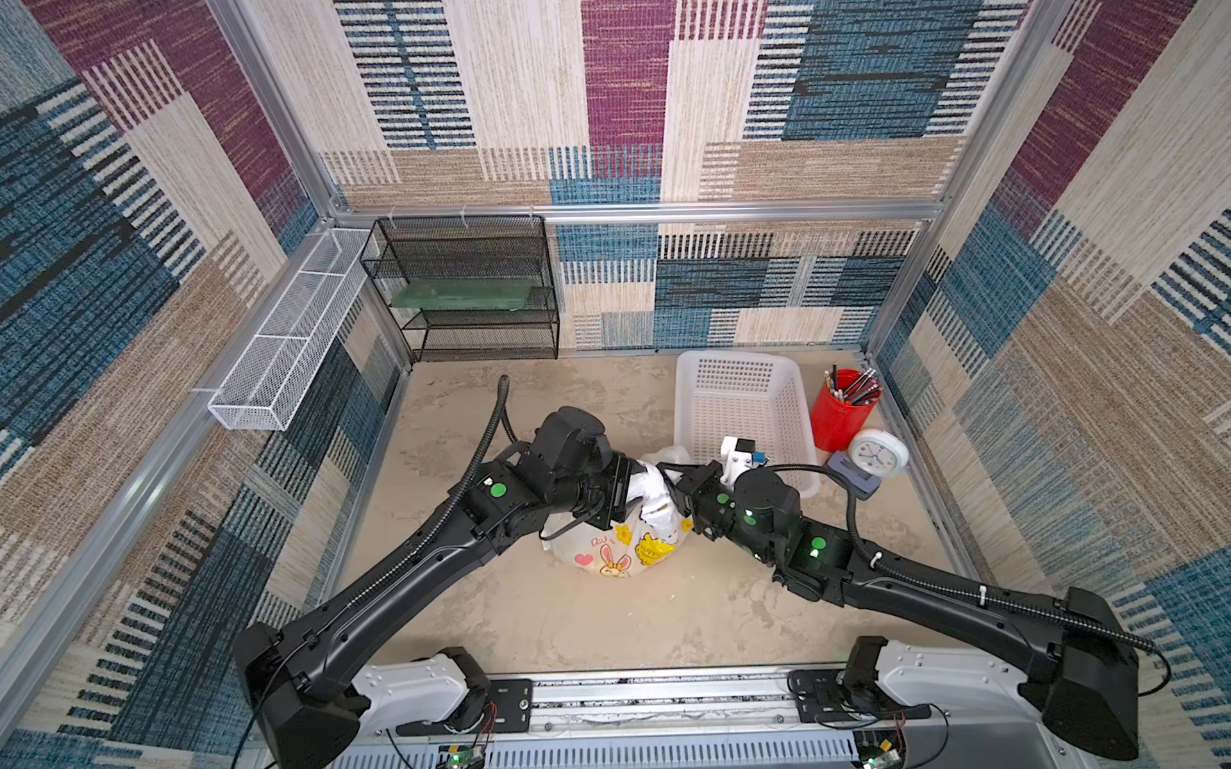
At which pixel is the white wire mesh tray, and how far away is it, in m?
(255, 396), 0.705 m
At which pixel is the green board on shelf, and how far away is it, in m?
(439, 294), 0.989 m
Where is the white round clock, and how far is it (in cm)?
(882, 454), 96.2 cm
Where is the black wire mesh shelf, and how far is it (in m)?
(463, 284), 1.082 m
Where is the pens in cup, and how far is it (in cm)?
(865, 389), 97.0 cm
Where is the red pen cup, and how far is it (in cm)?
(839, 425), 98.7 cm
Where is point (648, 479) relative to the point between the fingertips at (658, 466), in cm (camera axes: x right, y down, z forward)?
-1.7, 1.2, -5.0
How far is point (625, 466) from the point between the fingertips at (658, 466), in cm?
11.7
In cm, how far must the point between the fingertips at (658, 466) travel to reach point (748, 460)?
13.2
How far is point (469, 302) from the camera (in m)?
0.95
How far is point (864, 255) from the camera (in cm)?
107.4
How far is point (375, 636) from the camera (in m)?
0.42
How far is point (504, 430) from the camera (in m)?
0.68
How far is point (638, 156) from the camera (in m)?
0.89
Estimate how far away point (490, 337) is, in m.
1.22
